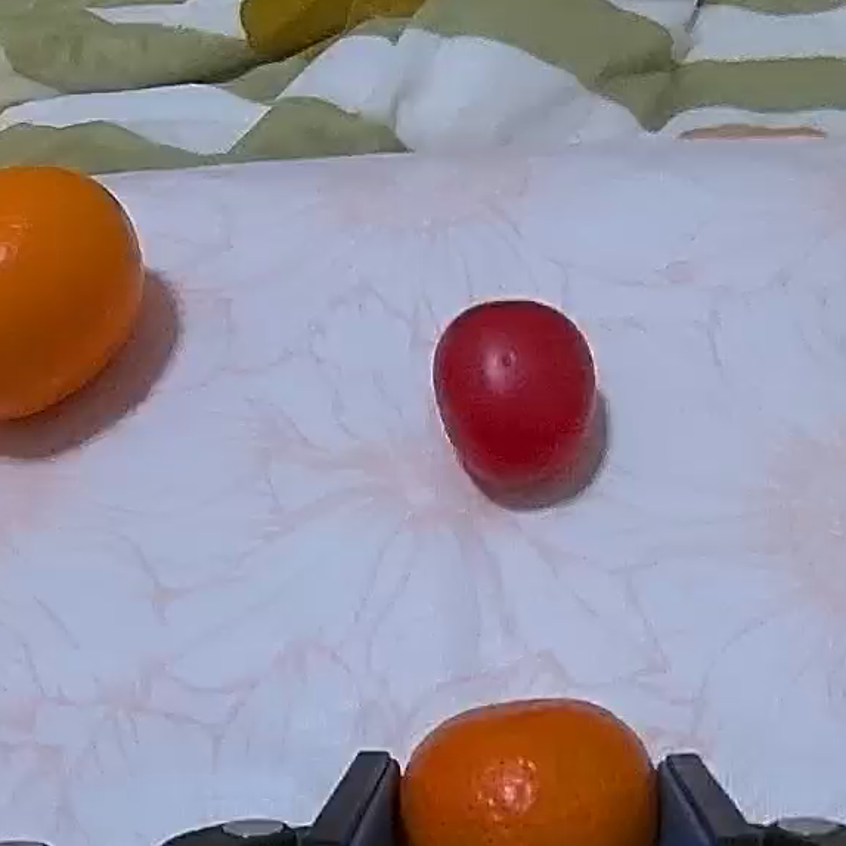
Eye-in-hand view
Query: is the small red tomato-like fruit near (508,366) thinner than 0.6 in across
Result: No.
